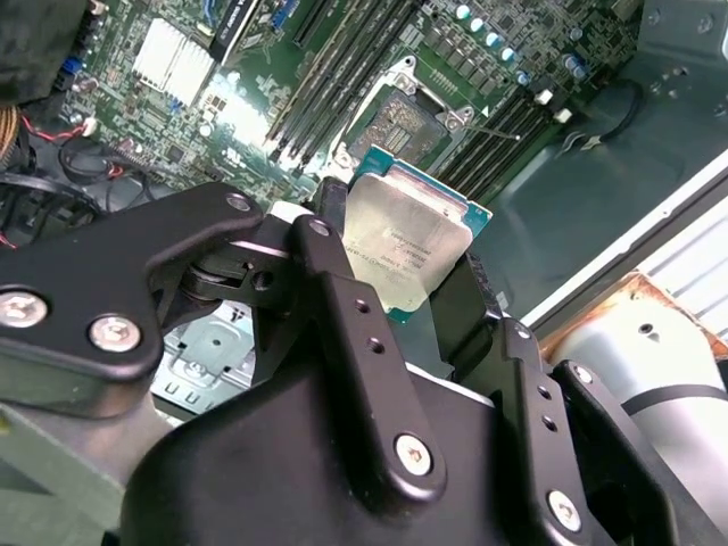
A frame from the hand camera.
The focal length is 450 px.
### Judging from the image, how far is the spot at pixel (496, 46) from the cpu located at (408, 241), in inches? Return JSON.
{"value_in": 8.8}

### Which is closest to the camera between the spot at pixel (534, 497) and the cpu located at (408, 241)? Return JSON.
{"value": "spot at pixel (534, 497)"}

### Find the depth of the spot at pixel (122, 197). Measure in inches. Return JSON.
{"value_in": 14.3}

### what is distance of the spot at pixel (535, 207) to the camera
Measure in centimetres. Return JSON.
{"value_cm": 31.3}

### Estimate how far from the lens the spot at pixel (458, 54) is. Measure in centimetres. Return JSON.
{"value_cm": 30.4}

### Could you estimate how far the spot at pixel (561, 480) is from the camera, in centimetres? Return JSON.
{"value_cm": 7.5}

